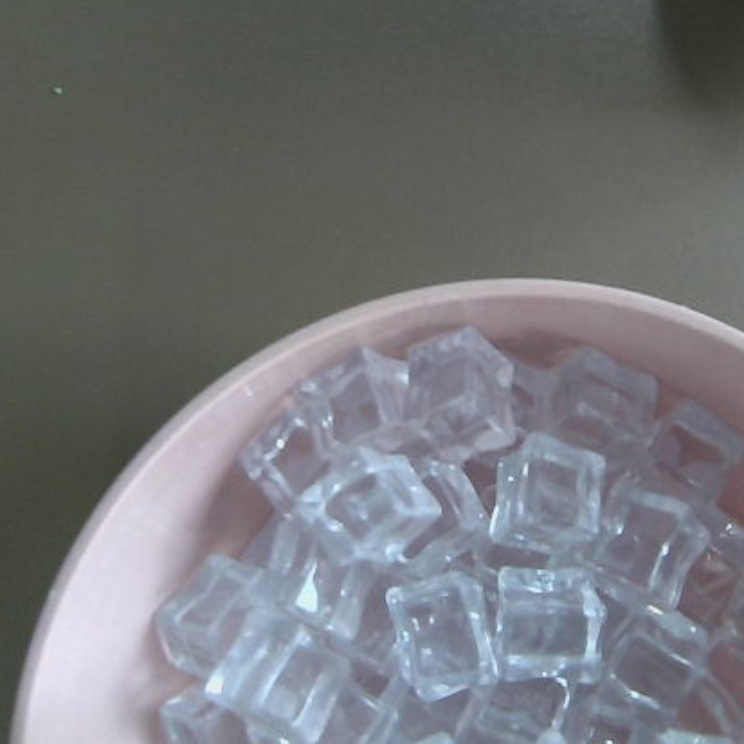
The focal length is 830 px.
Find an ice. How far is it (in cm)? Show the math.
Pixel: (550, 613)
Edges: (496, 624), (602, 624)
Apparent size = 602 - 496 = 106 px
Real size ~ 2.7 cm
Distance from the camera = focal length * real size / apparent size = 830 * 2.7 / 106 = 21.1 cm
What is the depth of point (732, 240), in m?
0.27
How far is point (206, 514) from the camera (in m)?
0.20
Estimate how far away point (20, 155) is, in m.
0.26
